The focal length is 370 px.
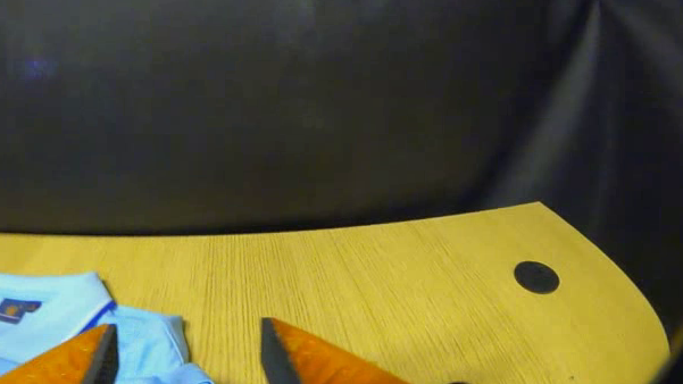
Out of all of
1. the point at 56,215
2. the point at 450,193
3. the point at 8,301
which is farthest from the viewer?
the point at 450,193

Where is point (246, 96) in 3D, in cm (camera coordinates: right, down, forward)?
(-7.9, -9.4, 29.6)

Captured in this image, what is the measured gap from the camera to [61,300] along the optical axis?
0.21 meters

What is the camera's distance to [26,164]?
0.793 feet

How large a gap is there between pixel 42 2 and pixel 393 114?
347 mm

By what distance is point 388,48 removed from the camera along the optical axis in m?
0.33

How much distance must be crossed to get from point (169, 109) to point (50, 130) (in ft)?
0.38

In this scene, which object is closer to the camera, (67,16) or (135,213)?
(67,16)

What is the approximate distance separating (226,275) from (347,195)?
0.16m

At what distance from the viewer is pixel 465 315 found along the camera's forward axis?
0.28 m

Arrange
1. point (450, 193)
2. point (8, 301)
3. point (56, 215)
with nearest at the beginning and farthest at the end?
point (8, 301), point (56, 215), point (450, 193)

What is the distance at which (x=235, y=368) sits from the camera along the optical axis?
208 mm

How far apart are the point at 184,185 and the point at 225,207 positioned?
4.9 centimetres

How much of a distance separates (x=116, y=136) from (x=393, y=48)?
278 millimetres

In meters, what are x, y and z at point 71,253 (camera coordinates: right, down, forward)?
(-0.257, 0.076, 0.280)

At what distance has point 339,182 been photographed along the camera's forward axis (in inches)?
14.97

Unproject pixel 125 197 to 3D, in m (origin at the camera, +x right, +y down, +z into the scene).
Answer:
(-0.203, 0.008, 0.301)

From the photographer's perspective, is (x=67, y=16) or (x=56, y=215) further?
(x=56, y=215)

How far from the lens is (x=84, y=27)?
0.686 ft

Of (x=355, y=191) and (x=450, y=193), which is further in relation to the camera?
(x=450, y=193)

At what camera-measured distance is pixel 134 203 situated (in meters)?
0.31

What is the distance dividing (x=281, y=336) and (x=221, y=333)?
13.1 centimetres

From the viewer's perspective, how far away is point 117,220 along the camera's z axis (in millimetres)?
313
